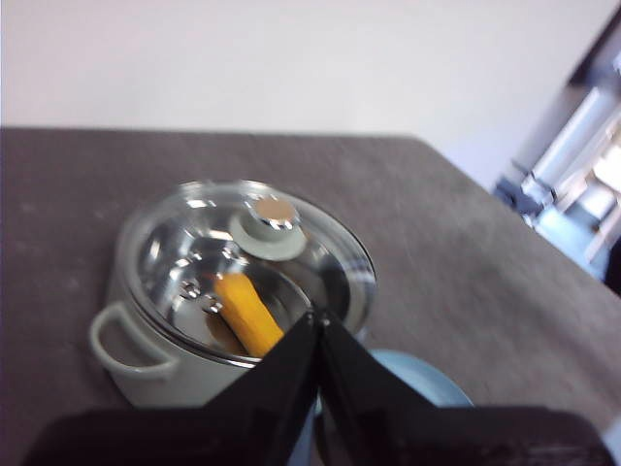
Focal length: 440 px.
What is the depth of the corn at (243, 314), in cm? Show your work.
True size ≈ 4.0 cm
Endpoints: (228, 325), (262, 303)
Apparent size = √((262 - 228)² + (325 - 303)²) = 40 px
Depth = focal length × true size / apparent size = 440 × 4.0 / 40 = 44.0 cm
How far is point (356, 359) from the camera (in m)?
0.097
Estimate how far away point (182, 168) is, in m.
0.736
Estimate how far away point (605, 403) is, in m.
0.628
